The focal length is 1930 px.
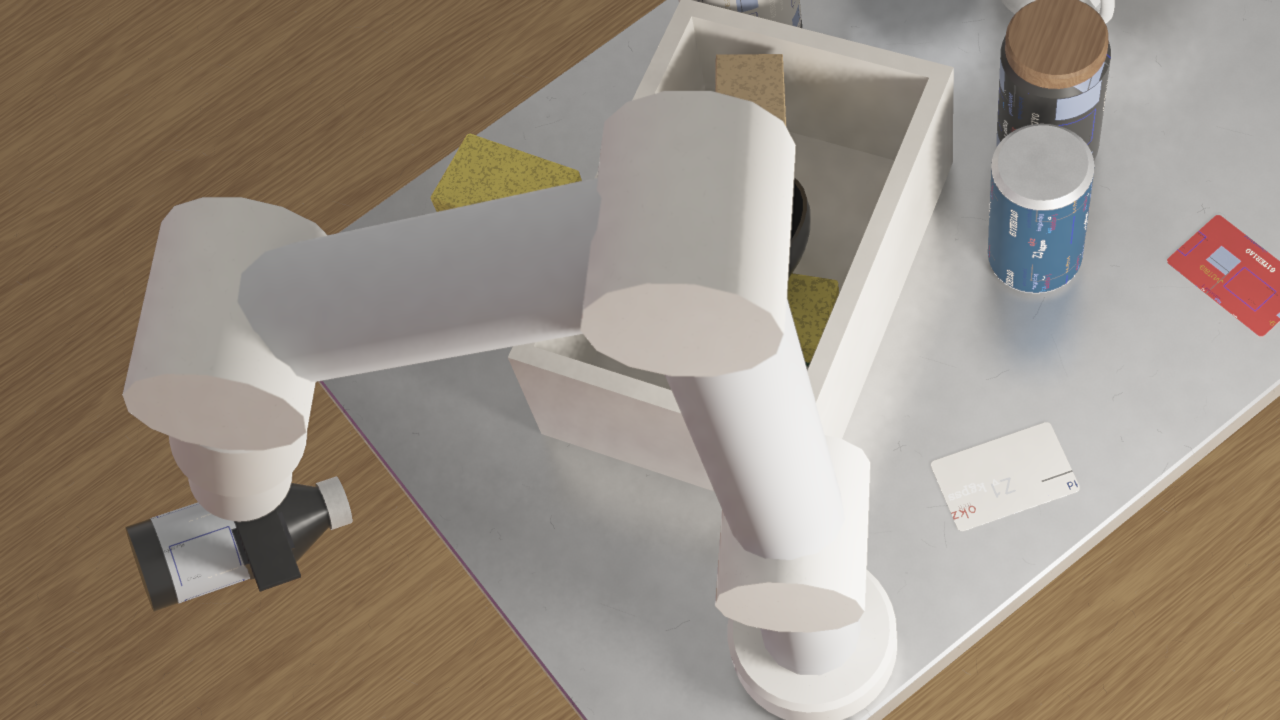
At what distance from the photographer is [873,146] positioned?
1.410 metres

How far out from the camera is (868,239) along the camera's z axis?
49.39 inches

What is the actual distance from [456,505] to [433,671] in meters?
0.793

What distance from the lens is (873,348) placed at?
1335 mm

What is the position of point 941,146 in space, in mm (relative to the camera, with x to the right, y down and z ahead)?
(211, -149, 1350)

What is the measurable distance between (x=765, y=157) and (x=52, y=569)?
1638 millimetres

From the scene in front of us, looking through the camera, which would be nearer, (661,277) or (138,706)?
(661,277)

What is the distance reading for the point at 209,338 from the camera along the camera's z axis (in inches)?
33.03

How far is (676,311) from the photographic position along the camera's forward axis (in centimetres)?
76.1

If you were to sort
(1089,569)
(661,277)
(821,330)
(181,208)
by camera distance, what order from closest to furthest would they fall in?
(661,277), (181,208), (821,330), (1089,569)

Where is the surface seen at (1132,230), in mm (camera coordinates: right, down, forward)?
(348, -92, 1366)

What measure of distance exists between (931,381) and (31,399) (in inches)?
53.39

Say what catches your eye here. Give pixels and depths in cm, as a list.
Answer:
- card (1232, 273): 133.9 cm

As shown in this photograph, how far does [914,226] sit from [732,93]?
0.520ft

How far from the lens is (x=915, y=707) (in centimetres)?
200.3

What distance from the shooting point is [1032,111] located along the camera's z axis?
4.298ft

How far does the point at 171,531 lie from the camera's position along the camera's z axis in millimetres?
1132

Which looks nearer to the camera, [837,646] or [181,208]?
[181,208]
